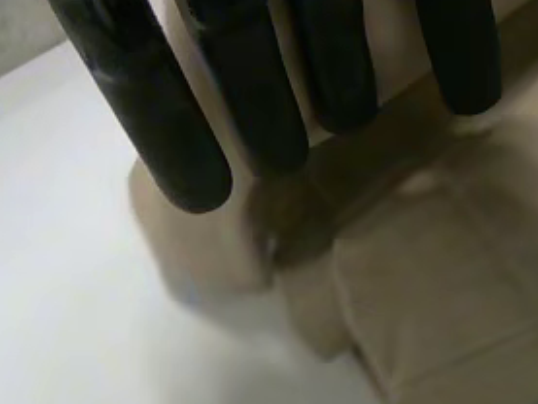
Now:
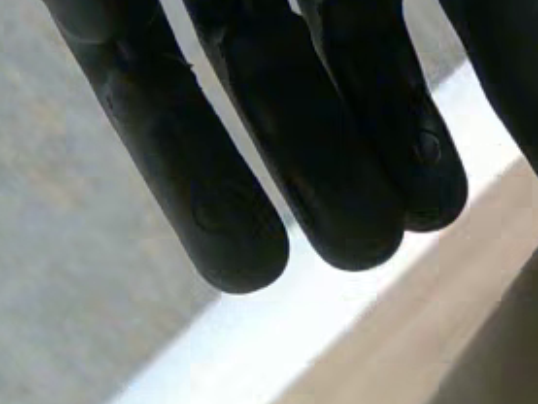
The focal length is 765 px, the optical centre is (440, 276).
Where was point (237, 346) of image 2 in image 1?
out of view
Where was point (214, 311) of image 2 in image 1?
out of view
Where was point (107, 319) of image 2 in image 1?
out of view
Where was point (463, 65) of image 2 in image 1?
out of view
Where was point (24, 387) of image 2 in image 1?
out of view
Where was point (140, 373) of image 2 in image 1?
out of view
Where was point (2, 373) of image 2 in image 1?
out of view
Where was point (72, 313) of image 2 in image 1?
out of view
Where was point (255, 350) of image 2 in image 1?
out of view
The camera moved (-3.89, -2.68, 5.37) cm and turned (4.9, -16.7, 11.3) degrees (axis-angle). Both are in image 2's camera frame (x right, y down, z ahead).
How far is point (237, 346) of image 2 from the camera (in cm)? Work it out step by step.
In image 1: out of view, so can't triangulate
Estimated depth ≈ 52.7 cm
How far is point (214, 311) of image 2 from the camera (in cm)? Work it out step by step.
In image 1: out of view, so can't triangulate
Estimated depth ≈ 62.8 cm
